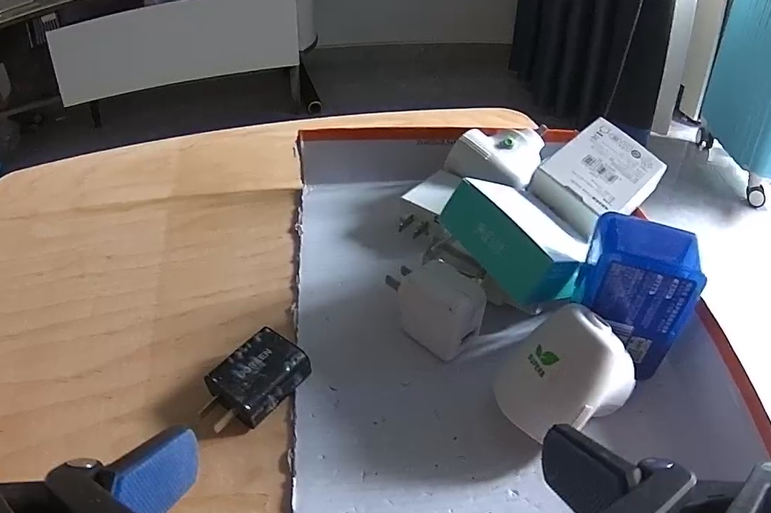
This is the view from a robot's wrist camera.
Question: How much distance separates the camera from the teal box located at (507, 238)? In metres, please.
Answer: Roughly 0.268 metres

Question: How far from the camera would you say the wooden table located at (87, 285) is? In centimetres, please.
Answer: Roughly 33.2 centimetres

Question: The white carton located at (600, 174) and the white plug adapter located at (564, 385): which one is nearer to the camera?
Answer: The white plug adapter

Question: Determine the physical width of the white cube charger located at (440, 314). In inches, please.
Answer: Roughly 1.9 inches

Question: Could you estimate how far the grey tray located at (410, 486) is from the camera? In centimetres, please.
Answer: Roughly 24.0 centimetres

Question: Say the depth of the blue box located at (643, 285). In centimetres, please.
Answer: Roughly 23.8 centimetres

